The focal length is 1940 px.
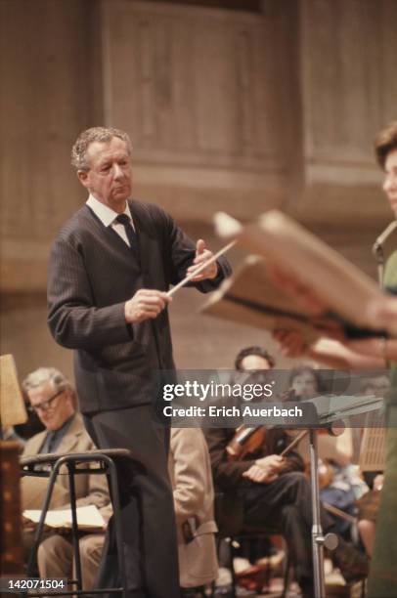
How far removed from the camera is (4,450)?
4070 mm

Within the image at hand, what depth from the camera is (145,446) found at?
5824 millimetres

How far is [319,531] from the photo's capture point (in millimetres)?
6367

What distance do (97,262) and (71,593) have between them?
1057 mm

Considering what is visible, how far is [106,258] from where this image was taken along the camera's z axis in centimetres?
603

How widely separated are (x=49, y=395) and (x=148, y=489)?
13.5 ft

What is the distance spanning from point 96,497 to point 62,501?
0.35 metres

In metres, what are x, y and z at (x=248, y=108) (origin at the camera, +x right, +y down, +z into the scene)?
(0.42, -1.58, 16.16)

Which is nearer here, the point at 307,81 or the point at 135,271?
the point at 135,271

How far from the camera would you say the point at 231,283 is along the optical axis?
3613mm

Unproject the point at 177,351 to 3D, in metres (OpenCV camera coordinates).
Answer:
(-0.18, 0.45, 16.64)

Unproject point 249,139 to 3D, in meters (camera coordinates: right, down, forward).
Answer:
(0.43, -1.32, 16.08)

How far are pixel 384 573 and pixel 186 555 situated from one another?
4087 mm

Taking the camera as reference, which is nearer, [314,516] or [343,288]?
[343,288]

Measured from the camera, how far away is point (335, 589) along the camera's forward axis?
10047 mm

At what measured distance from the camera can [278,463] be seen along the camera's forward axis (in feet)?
27.6

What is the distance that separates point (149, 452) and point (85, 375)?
33 centimetres

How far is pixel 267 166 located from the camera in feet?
53.1

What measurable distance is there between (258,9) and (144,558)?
11463 mm

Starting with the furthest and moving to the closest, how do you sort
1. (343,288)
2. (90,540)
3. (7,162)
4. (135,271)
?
1. (7,162)
2. (90,540)
3. (135,271)
4. (343,288)

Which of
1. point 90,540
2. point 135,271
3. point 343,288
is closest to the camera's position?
point 343,288

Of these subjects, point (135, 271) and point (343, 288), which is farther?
point (135, 271)

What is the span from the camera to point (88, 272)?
599cm
